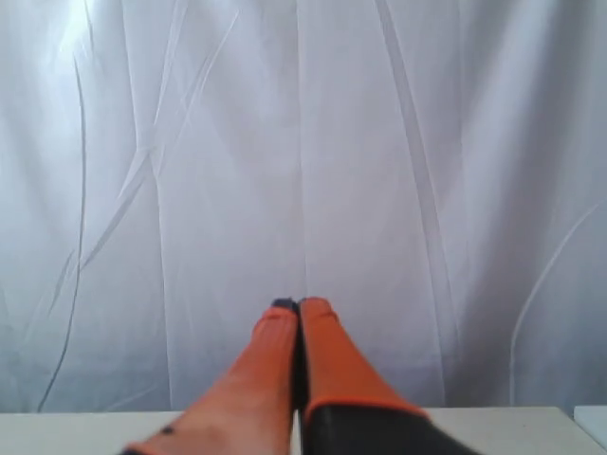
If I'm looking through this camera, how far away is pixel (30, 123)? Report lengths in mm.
approximately 784mm
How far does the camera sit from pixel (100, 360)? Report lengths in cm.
approximately 82.9cm
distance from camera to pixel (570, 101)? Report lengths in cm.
approximately 71.6cm
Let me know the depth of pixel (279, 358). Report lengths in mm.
approximately 86mm
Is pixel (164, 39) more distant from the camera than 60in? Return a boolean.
false
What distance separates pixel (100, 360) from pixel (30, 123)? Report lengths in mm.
approximately 422mm
